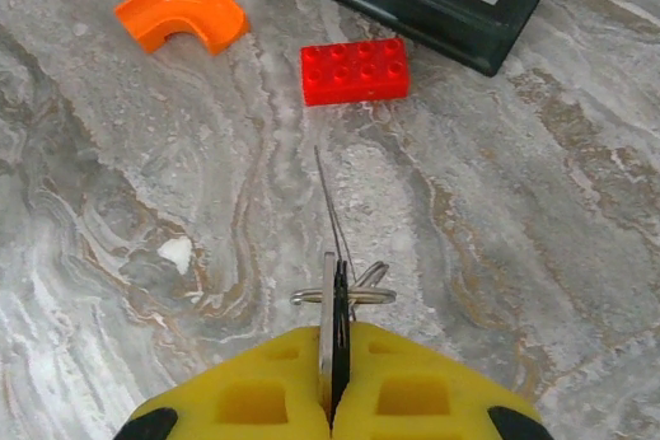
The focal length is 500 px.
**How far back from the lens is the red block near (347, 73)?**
29.1 centimetres

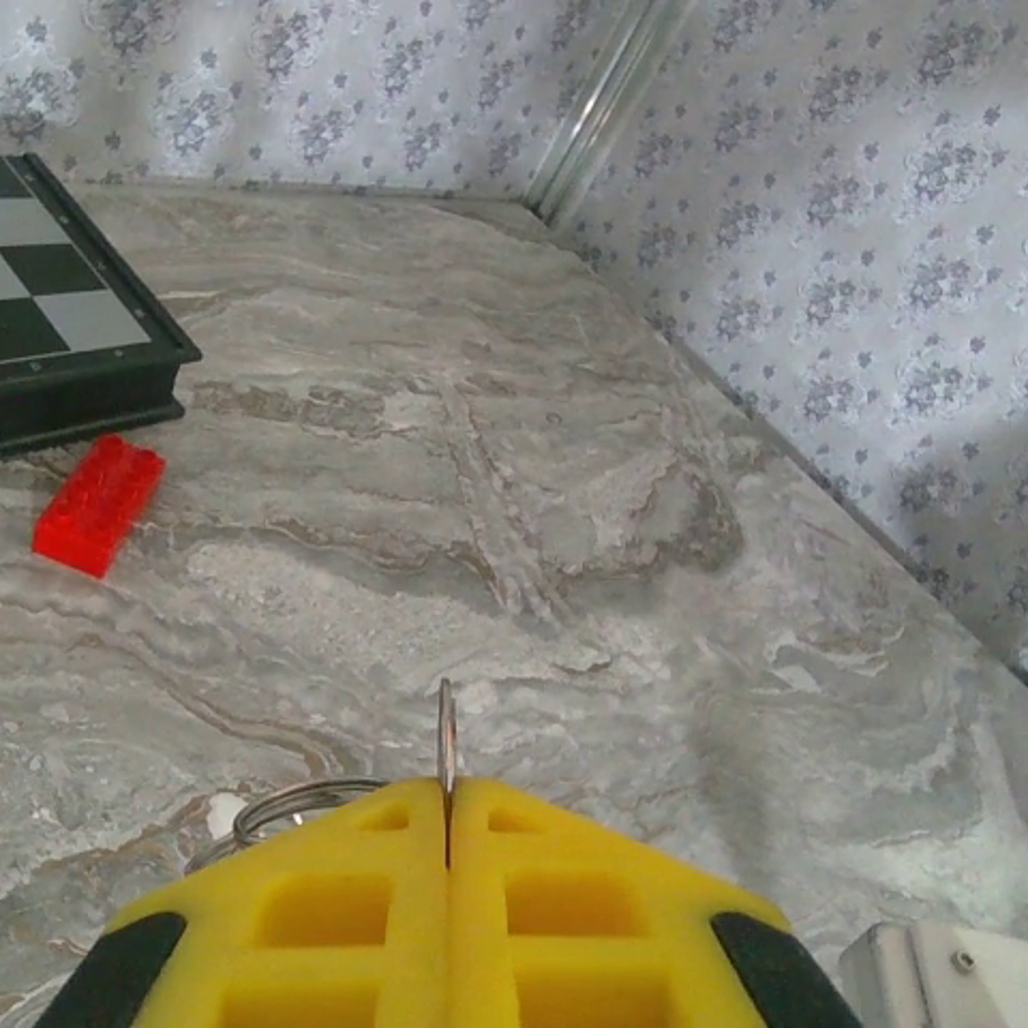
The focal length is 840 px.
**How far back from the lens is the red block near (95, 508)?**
35.6 centimetres

